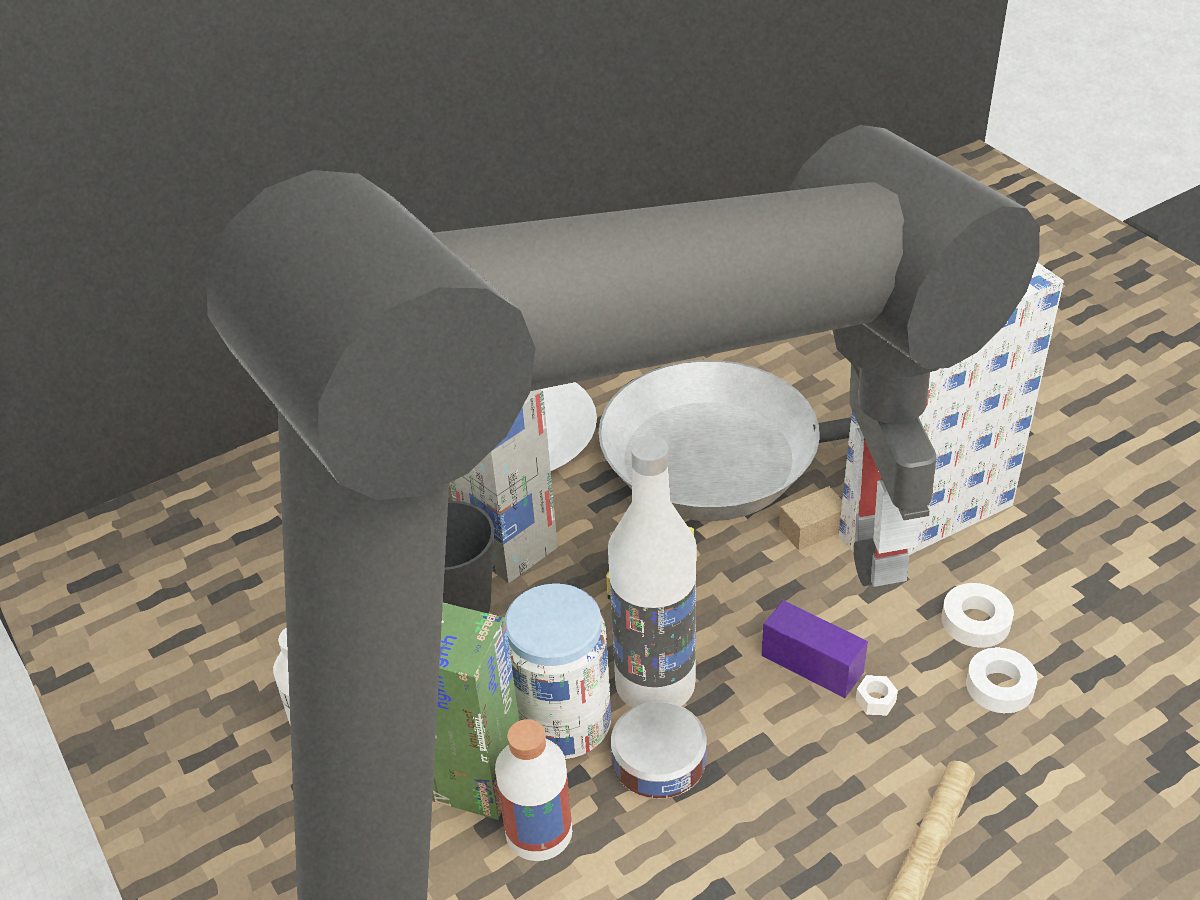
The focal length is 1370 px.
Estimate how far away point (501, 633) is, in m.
1.108
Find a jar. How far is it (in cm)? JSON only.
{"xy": [561, 665], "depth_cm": 115.7}
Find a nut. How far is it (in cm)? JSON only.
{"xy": [878, 687], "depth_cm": 128.0}
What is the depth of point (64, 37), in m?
1.214
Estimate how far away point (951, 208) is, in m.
0.767
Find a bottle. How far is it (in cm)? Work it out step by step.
Location: (533, 793)
Endpoints: (499, 795), (567, 784)
Span in pixels = sqrt((567 - 499)^2 + (795 - 784)^2) = 69 px
True span ≈ 5.6 cm
Depth = focal length * true span / span in pixels = 1370 * 5.6 / 69 = 111.2 cm
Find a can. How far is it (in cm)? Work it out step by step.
Location: (658, 750)
Endpoints: (659, 702), (659, 798)
Span in pixels = 798 - 702 = 96 px
True span ≈ 8.6 cm
Depth = focal length * true span / span in pixels = 1370 * 8.6 / 96 = 122.7 cm
